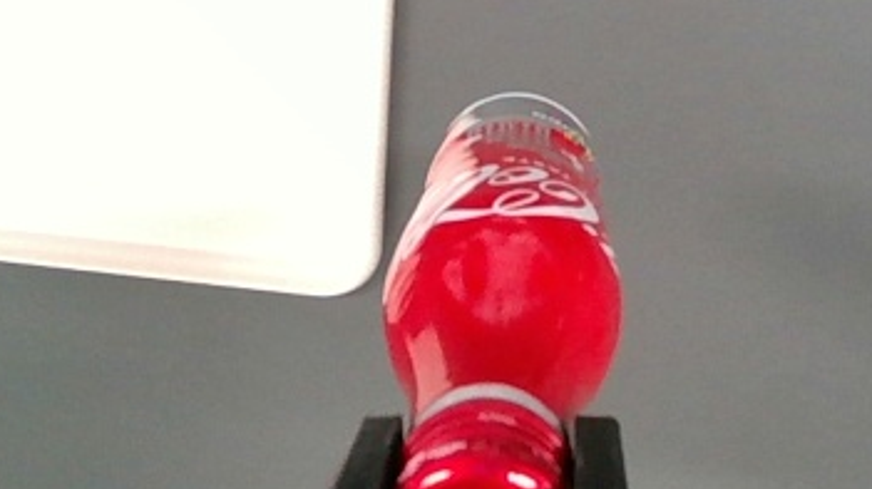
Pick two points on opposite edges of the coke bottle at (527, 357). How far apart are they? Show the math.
Real size ≈ 4.6 cm
Edge pixels: (391, 357), (614, 357)
Apparent size = 614 - 391 = 223 px
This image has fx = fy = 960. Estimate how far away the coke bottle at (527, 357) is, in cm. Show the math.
Depth = focal length × real size / apparent size = 960 × 4.6 / 223 = 19.8 cm
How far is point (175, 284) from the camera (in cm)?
59.5
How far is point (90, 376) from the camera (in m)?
0.610
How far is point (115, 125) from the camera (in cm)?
57.5
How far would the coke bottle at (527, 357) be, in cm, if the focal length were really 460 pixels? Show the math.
Depth = focal length × real size / apparent size = 460 × 4.6 / 223 = 9.5 cm
